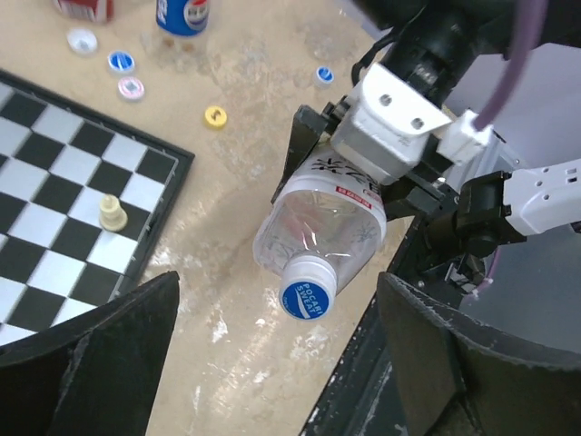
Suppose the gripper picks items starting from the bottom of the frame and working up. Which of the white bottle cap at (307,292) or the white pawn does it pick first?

The white bottle cap

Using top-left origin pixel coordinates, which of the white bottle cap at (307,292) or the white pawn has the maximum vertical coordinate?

The white bottle cap

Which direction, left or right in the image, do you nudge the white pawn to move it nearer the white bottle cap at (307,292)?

Right

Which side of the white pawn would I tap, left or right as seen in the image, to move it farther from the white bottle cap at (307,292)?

Right

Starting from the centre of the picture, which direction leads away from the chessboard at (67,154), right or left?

Right

